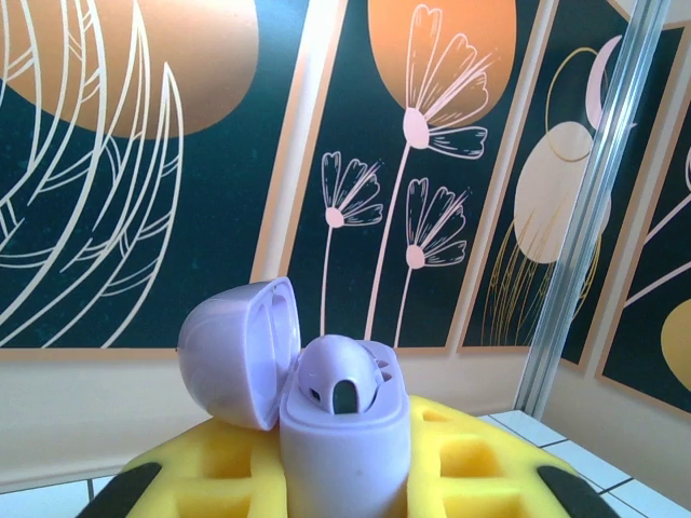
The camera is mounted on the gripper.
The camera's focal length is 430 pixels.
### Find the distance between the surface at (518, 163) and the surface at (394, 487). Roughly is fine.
697 millimeters

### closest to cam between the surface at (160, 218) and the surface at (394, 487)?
the surface at (394, 487)

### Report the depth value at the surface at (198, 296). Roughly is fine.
439 millimeters

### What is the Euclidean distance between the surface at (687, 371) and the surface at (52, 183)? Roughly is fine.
869 millimeters

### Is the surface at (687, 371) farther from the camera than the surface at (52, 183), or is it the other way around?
the surface at (687, 371)

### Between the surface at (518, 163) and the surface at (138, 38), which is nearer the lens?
the surface at (138, 38)

